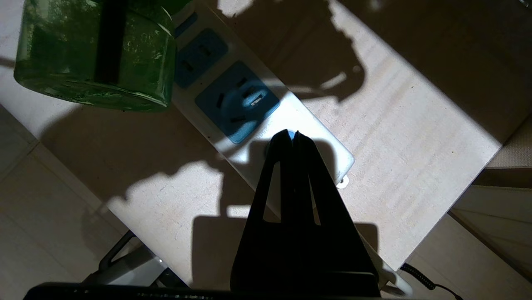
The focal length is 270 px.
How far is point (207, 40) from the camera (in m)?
0.14
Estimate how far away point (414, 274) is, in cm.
95.5
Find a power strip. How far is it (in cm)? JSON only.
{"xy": [233, 99], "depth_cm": 13.9}
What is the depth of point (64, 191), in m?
0.94
